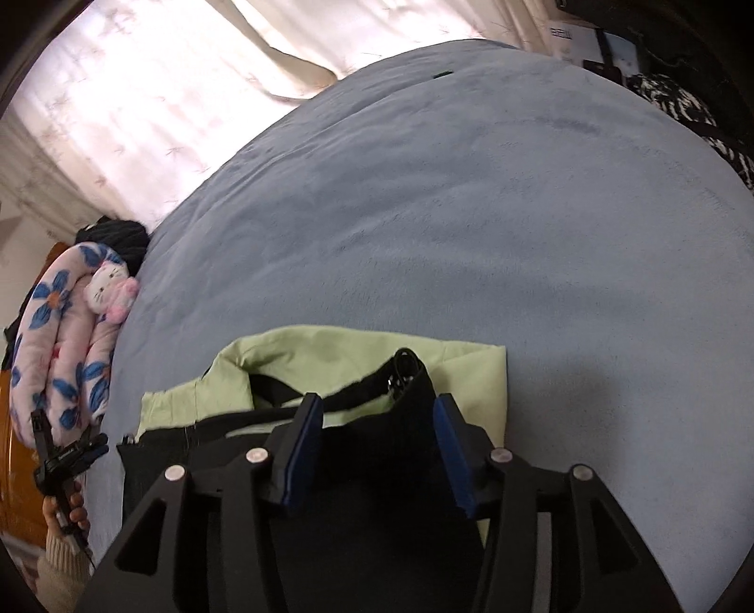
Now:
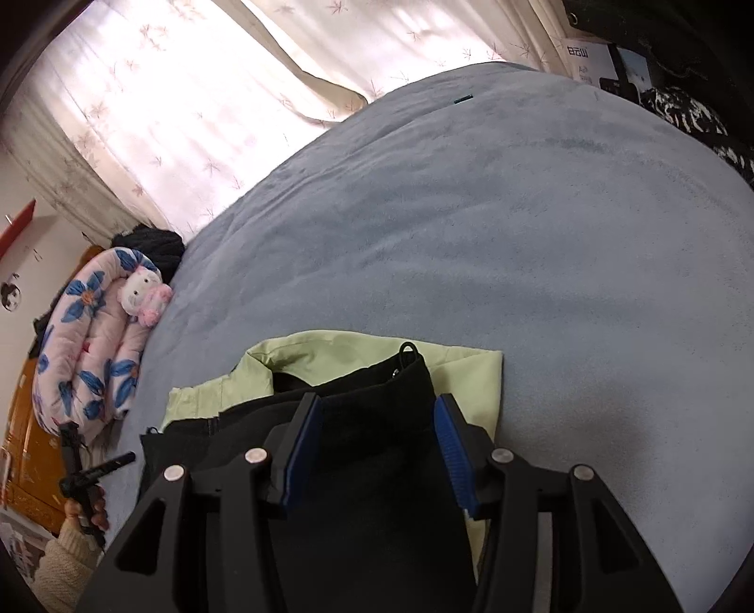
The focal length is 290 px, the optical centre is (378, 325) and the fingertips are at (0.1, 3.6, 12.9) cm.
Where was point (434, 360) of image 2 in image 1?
[431, 357]
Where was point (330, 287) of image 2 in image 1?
[305, 276]
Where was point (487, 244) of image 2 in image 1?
[480, 228]
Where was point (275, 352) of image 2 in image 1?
[250, 352]
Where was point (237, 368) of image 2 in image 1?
[210, 371]
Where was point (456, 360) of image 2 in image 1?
[455, 357]
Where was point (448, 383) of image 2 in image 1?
[448, 382]
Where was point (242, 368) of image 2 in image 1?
[215, 371]
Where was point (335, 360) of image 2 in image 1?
[318, 359]
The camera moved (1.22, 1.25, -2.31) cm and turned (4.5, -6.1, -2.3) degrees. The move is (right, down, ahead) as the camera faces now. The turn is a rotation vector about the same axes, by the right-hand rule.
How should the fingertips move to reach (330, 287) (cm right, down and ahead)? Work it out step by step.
In image 1: (305, 276)
Lens distortion: too large to triangulate
Depth by eye: about 32.5 cm
Right of the camera = (x - centre x) * depth / focal length = (330 - 378) * 32.5 / 290 = -5.4 cm
Down from the camera = (y - centre y) * depth / focal length = (287 - 325) * 32.5 / 290 = -4.3 cm
From the fingertips = (right, down, depth) - fingertips = (-5.4, -4.3, 32.5) - (0.1, 3.6, 12.9) = (-5.5, -7.9, 19.6) cm
Between the fingers? no
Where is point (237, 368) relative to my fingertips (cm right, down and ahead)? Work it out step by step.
In image 1: (210, 371)
Lens distortion: large, but it has little effect on this depth
Corrected for the turn = (210, 371) rotated by (-4.5, 6.1, 2.3) degrees = (245, 386)
Shift in y = 386 - 368 = 18 px
Pixels from centre = 386 - 325 = 61 px
Depth = (focal length * move down - pixels from centre * move ahead) / shift = (290 * 1.25 - 61 * (-2.31)) / 18 = (362.5 - (-140.91)) / 18 = 503.41 / 18 = 28.0 cm
Right of the camera: about -15.1 cm
Down from the camera: about 4.5 cm
From the fingertips = (right, down, depth) - fingertips = (-15.1, 4.5, 28.0) - (0.1, 3.6, 12.9) = (-15.2, 0.9, 15.1) cm
Between the fingers? no
